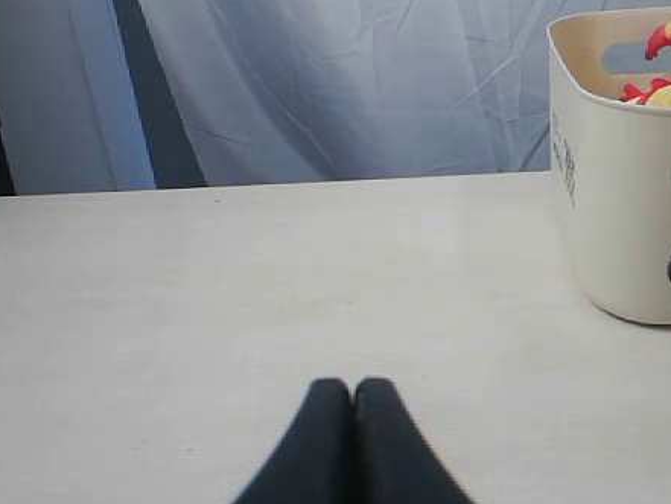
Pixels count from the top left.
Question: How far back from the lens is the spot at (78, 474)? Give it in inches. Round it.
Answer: ~16 in

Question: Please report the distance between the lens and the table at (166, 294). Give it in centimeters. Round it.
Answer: ~55 cm

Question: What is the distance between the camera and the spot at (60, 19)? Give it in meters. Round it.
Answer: ~1.04 m

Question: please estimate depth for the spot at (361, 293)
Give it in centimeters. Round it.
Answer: ~53 cm

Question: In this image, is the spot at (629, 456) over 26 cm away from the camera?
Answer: yes

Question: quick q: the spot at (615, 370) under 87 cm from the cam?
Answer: yes

